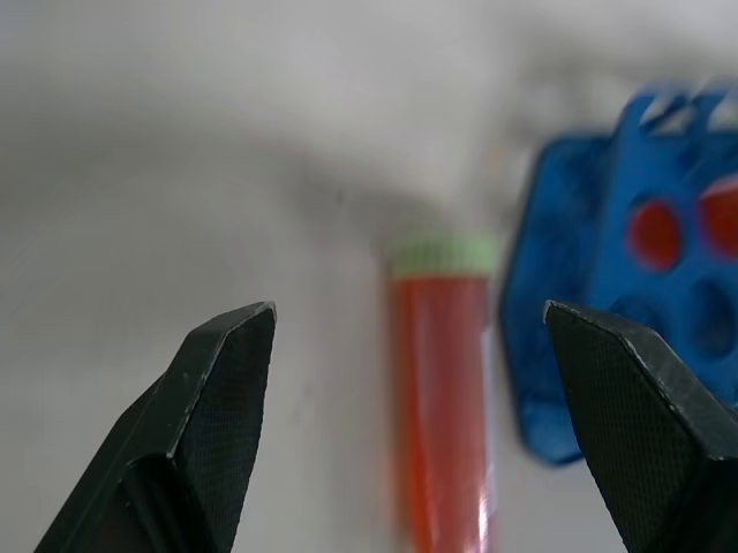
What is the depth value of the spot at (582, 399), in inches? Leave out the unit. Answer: 3.4
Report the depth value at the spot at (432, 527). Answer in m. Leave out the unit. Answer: 0.143
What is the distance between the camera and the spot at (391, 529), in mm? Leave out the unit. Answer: 152
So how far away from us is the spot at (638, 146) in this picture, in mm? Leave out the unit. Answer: 154
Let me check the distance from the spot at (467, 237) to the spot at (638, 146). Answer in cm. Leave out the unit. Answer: 6.6
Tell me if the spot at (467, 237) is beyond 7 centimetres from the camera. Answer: Yes.
